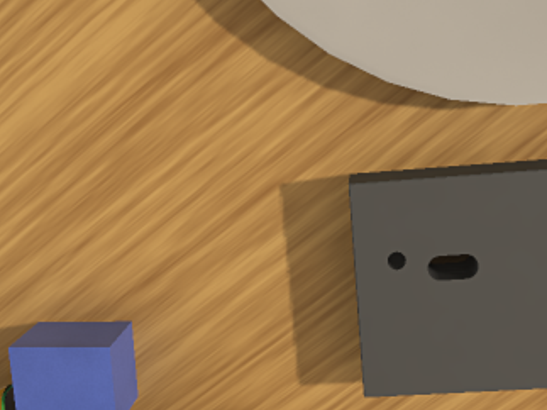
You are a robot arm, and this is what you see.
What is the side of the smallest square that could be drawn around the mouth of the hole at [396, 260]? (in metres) 0.007
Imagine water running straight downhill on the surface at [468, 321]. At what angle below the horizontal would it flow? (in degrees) 0
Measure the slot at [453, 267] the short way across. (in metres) 0.010
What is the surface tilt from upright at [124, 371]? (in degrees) 0
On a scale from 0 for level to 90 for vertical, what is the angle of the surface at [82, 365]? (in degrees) 0
